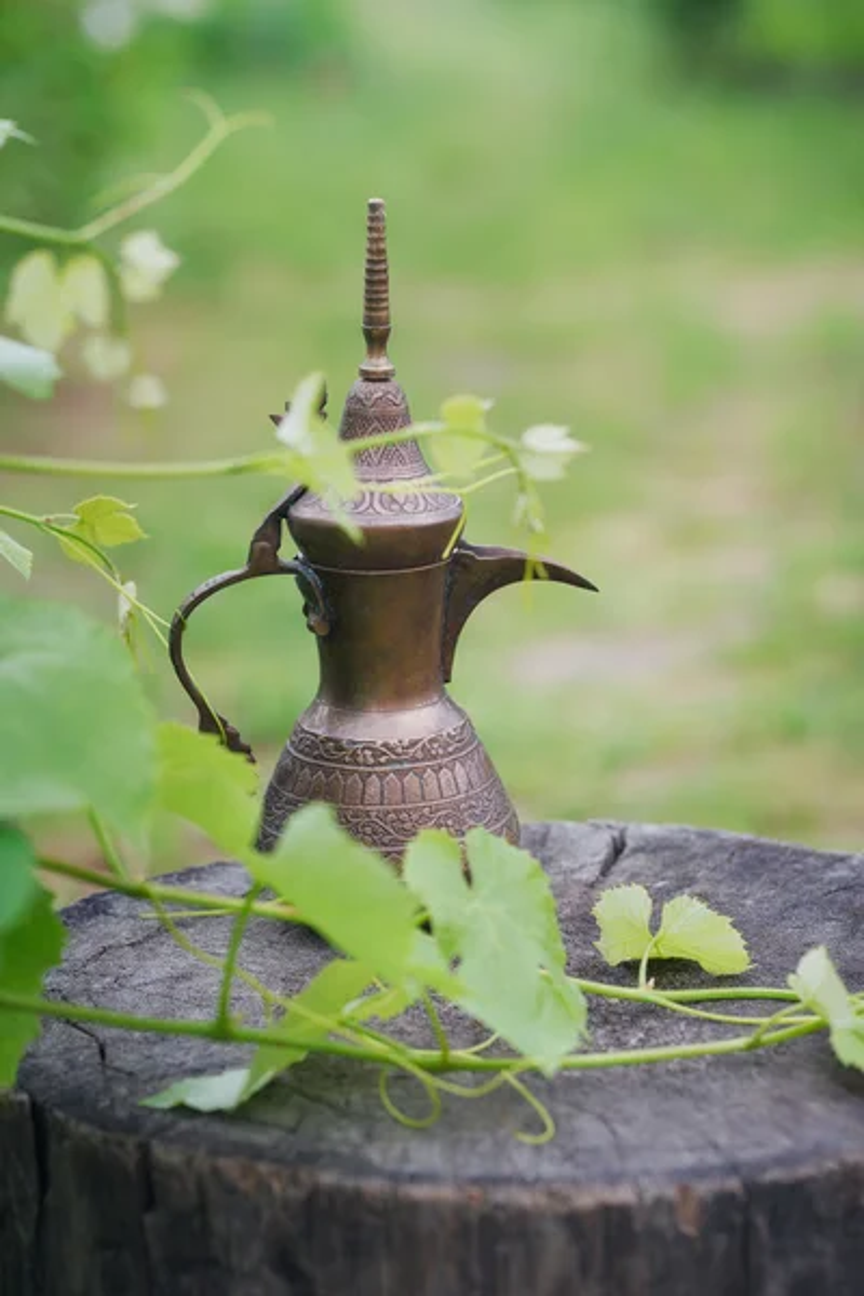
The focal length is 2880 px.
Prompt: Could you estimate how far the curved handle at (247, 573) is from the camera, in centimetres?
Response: 117.1 cm.

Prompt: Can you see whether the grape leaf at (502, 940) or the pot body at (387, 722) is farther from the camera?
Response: The pot body.

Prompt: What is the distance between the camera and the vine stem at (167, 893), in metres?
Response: 0.980 m.

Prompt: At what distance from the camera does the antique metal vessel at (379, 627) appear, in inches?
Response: 46.4 in.

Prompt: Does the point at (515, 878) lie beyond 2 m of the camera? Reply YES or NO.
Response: NO.

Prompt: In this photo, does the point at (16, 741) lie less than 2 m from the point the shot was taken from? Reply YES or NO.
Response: YES.

